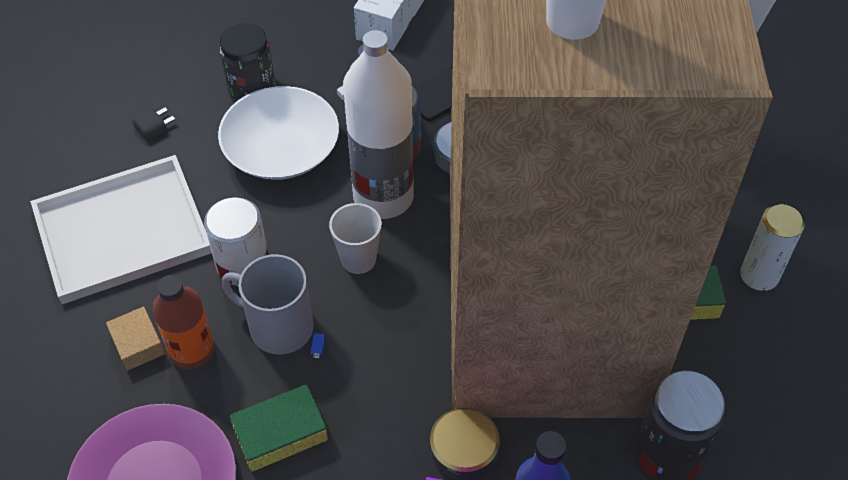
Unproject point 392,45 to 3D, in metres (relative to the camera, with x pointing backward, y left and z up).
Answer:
(-1.767, 0.050, 0.311)

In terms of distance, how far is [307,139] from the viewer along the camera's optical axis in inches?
65.46

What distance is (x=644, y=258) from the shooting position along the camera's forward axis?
1108mm

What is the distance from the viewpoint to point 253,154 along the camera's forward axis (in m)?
1.646

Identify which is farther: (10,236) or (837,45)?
(837,45)

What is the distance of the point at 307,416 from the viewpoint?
1.360 m

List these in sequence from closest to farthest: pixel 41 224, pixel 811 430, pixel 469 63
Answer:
pixel 469 63
pixel 811 430
pixel 41 224

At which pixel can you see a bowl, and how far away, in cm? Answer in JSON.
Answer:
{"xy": [278, 132], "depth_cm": 167.2}

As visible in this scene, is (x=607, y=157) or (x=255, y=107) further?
(x=255, y=107)

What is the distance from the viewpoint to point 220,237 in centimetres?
142.8

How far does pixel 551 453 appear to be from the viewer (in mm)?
1121

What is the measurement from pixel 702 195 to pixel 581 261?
0.485ft

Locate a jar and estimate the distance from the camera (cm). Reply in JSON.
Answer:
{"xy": [679, 426], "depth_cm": 122.3}

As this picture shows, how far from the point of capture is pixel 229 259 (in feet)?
4.788

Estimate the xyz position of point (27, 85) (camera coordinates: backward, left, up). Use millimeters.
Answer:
(-1735, 623, 243)

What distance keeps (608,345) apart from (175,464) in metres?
0.549

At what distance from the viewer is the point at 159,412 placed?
4.549 feet

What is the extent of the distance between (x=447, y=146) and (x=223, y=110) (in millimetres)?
361

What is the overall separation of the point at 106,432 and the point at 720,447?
0.764 metres
